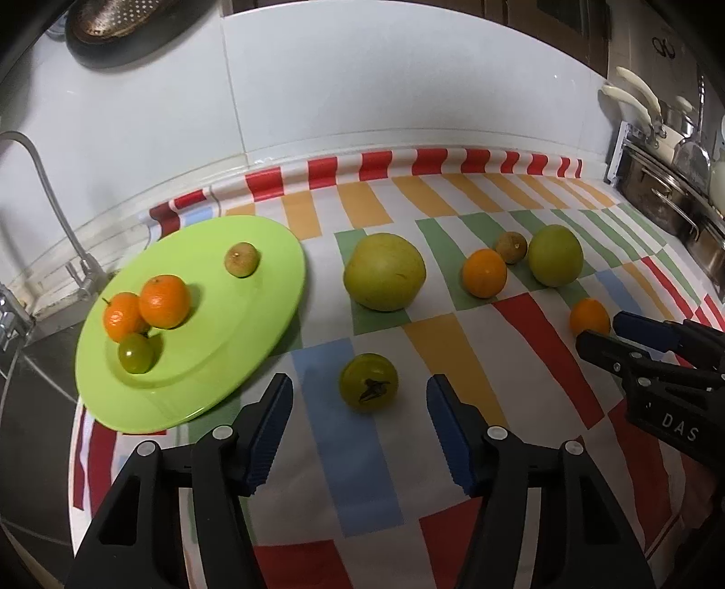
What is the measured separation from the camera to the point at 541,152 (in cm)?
34.2

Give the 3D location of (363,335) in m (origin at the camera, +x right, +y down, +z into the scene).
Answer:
(0.002, 0.017, 0.170)

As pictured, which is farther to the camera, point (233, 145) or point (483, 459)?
point (233, 145)

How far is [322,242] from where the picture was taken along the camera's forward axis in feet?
0.78

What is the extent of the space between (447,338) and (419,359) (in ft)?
0.08

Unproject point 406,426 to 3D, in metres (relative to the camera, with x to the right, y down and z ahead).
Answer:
(0.024, 0.060, 0.130)

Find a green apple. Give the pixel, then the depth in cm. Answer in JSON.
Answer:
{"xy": [555, 255], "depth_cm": 16.4}

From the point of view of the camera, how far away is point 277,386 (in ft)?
0.33

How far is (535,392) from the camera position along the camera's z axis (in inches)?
5.29

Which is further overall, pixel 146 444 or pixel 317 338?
pixel 317 338

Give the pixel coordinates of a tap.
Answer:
[56,205]

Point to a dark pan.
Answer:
(122, 32)

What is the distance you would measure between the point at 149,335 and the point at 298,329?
4.85 inches

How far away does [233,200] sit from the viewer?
0.30 m

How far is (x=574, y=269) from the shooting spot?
163 millimetres

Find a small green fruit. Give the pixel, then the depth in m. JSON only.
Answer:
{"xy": [135, 354], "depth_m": 0.136}

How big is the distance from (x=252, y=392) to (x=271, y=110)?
0.967 feet

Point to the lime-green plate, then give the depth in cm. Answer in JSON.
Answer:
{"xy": [254, 335], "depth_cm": 15.5}

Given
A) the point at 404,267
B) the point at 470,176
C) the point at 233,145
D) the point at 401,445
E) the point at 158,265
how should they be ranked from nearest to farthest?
the point at 401,445 < the point at 404,267 < the point at 158,265 < the point at 233,145 < the point at 470,176

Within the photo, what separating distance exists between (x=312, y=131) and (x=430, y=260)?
21.7cm

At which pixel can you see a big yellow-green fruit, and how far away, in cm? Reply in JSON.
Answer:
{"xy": [384, 271], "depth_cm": 15.5}

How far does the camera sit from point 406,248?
162mm

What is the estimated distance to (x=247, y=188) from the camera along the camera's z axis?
288mm
